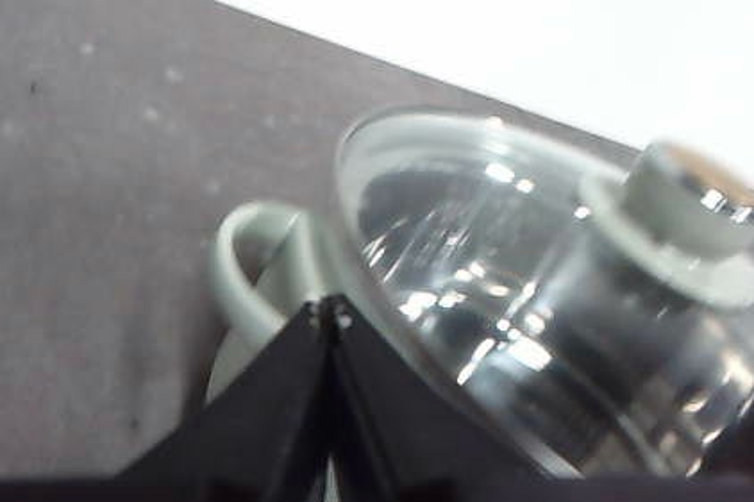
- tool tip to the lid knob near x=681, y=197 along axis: 5.3 in
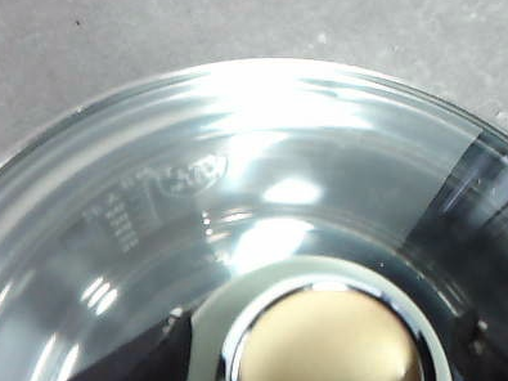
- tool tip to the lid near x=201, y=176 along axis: 4.1 in
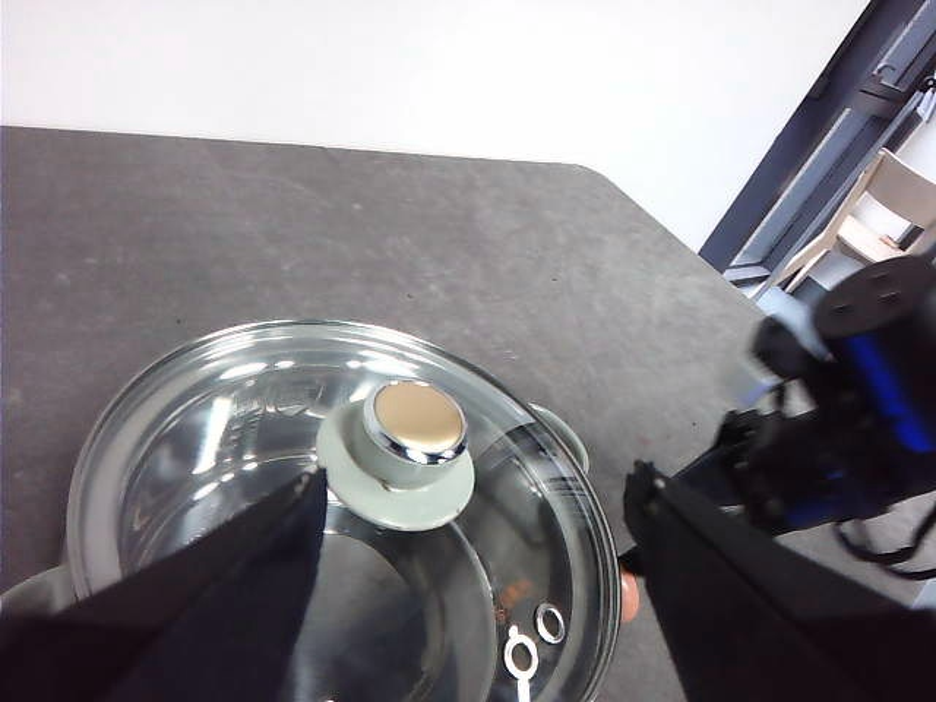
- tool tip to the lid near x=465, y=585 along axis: 7.6 in
